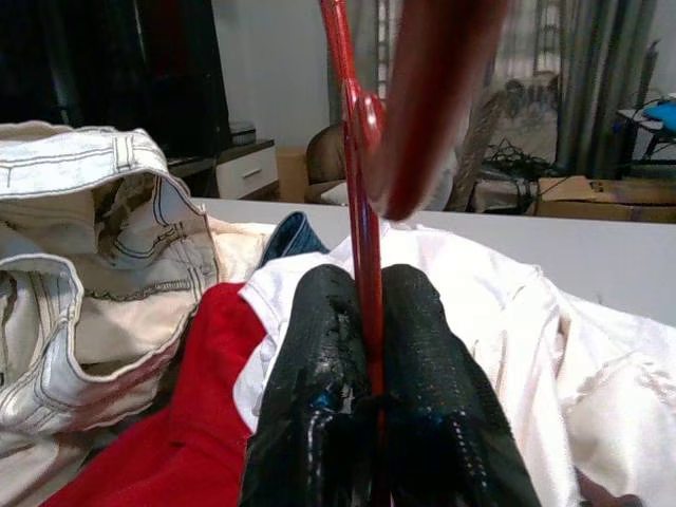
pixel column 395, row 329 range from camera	7 centimeters
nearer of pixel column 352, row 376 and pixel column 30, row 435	pixel column 352, row 376
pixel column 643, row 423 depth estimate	21 centimeters
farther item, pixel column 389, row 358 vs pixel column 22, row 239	pixel column 22, row 239
